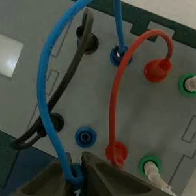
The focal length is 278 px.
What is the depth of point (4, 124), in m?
0.195
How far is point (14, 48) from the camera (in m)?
0.189
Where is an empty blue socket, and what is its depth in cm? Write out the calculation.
Pixel: (85, 136)
Endpoints: (78, 129), (93, 144)
Span in pixels = sqrt((93 - 78)**2 + (144 - 129)**2) = 21 px
True span ~ 1.4 cm
Distance from the camera = focal length * true span / span in pixels = 278 * 1.4 / 21 = 18.5 cm
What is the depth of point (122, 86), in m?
0.177
